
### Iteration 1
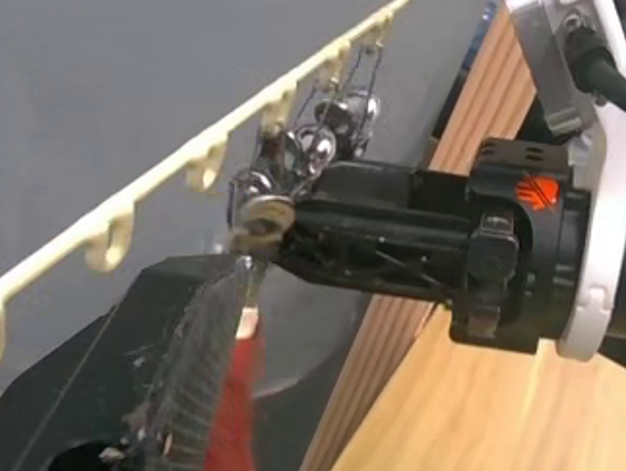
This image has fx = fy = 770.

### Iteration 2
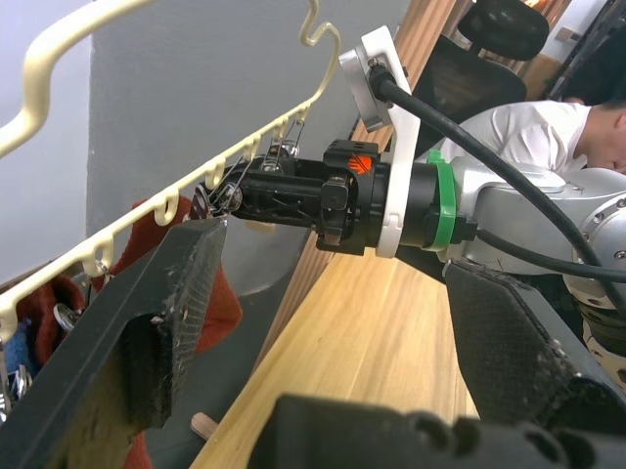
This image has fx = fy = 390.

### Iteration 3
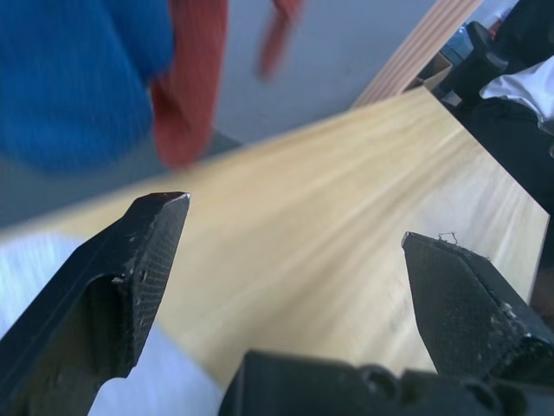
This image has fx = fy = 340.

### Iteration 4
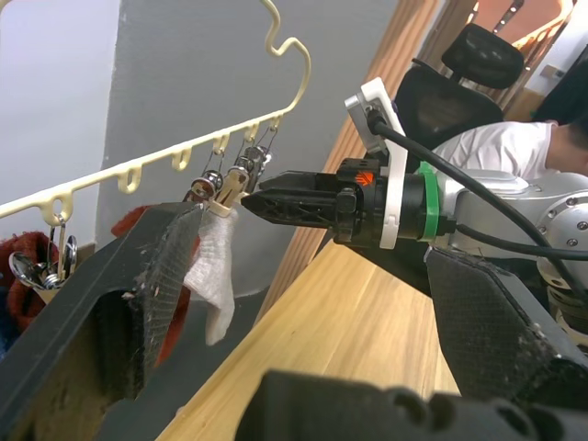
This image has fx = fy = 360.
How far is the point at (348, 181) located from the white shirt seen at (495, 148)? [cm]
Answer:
85.5 centimeters
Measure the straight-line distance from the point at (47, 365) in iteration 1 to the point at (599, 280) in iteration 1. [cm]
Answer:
15.9 centimeters
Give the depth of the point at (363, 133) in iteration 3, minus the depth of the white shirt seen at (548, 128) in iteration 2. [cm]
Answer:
-50.2 centimeters
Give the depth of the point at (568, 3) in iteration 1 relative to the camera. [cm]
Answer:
18.3 centimeters
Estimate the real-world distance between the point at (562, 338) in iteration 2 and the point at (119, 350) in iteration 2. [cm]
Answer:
7.5 centimeters
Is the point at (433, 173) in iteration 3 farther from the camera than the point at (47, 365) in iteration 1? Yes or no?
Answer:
yes
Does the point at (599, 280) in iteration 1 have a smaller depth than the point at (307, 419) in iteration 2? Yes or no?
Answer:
no
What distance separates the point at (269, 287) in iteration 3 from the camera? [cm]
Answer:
24.8 centimeters
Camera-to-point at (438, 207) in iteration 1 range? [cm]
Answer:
21.8 centimeters
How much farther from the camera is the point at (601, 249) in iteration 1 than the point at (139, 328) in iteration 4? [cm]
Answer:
13.2 centimeters
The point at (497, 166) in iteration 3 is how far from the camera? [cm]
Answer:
46.6 centimeters
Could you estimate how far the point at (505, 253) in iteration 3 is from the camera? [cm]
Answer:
35.3 centimeters
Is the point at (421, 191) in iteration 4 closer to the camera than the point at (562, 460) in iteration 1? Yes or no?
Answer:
yes
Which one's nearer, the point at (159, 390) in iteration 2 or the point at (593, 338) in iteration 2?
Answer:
the point at (159, 390) in iteration 2
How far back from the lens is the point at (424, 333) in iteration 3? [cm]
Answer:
9.4 centimeters
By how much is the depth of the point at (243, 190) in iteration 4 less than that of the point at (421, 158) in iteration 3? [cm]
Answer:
18.1 centimeters
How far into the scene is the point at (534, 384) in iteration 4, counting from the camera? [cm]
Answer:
6.2 centimeters
